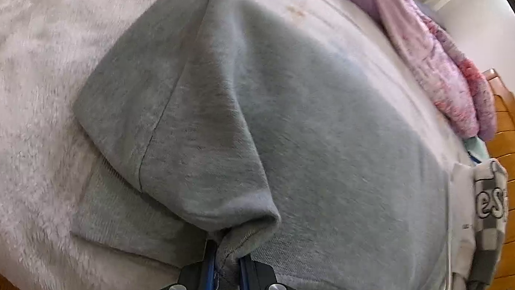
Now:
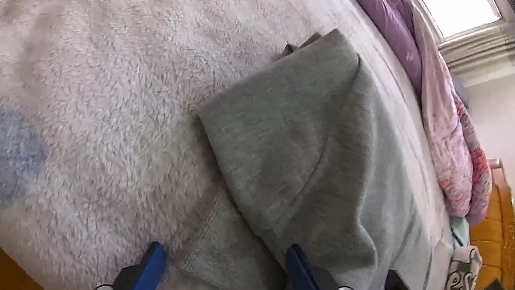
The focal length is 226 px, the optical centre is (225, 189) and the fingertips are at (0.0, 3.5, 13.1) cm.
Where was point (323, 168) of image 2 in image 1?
[179, 95]
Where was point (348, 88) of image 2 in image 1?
[203, 13]
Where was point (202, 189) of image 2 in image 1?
[90, 163]
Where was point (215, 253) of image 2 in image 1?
[100, 213]
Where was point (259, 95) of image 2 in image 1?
[108, 68]
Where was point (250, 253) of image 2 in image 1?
[139, 209]
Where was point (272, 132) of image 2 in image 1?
[130, 92]
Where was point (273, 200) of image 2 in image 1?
[130, 148]
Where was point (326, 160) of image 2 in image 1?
[182, 86]
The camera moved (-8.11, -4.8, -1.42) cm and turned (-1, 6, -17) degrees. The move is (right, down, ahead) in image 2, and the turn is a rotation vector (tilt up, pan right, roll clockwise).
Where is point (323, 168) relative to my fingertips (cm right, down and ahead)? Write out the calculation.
Match in image 1: (179, 95)
Lens distortion: small
Without the rotation = (179, 95) rotated by (1, -6, 17) degrees = (185, 75)
Disparity in x = 185 - 323 = -138 px
Pixels from centre = 185 - 225 = -40 px
Depth = (focal length · move right - pixels from centre · move ahead) / disparity = (226 · (-8.11) - (-40) · (-1.42)) / (-138) = (-1832.86 - 56.8) / (-138) = -1889.66 / (-138) = 13.7 cm
Right of the camera ≈ 6.4 cm
Down from the camera ≈ -1.3 cm
Offset = (right, down, depth) - fingertips = (6.4, -1.3, 13.7) - (0.0, 3.5, 13.1) = (6.4, -4.8, 0.6) cm
Would closing now pinch that exact spot? no
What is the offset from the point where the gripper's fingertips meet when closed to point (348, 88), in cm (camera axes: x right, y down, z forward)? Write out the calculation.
Match in image 1: (203, 13)
Lens distortion: too large to triangulate
Depth ≈ 13.5 cm
Right of the camera ≈ 9.0 cm
Down from the camera ≈ -7.4 cm
Offset = (right, down, depth) - fingertips = (9.0, -7.4, 13.5) - (0.0, 3.5, 13.1) = (9.0, -10.9, 0.4) cm
Would closing now pinch that exact spot? no
